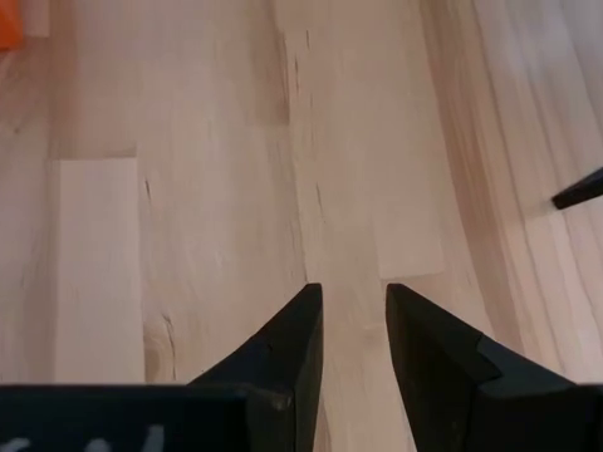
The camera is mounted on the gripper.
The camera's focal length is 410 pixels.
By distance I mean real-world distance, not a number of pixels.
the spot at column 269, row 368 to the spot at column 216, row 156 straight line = 8.1 inches
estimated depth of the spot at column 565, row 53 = 12.9 inches
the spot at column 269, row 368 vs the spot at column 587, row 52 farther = the spot at column 587, row 52
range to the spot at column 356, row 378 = 9.2 inches
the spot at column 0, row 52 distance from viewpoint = 9.5 inches
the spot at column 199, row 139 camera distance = 9.9 inches
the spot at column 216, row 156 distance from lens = 9.9 inches
